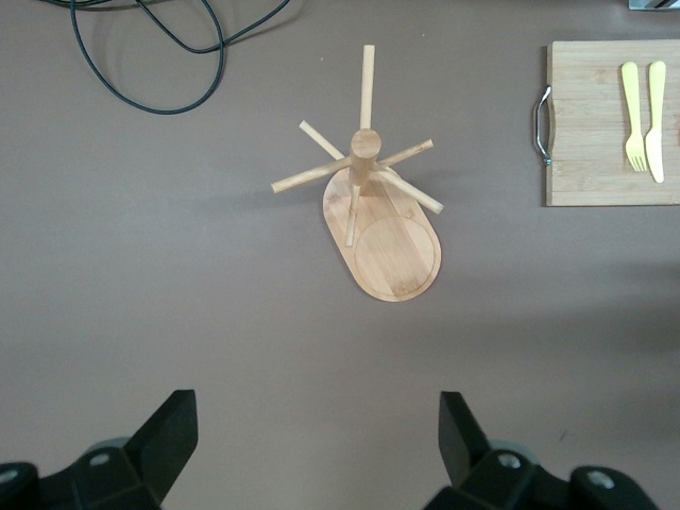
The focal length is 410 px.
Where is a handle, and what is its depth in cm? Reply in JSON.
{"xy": [629, 69], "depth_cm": 59.1}
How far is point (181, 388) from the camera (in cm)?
63.3
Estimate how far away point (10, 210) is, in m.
0.618
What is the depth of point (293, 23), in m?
0.609
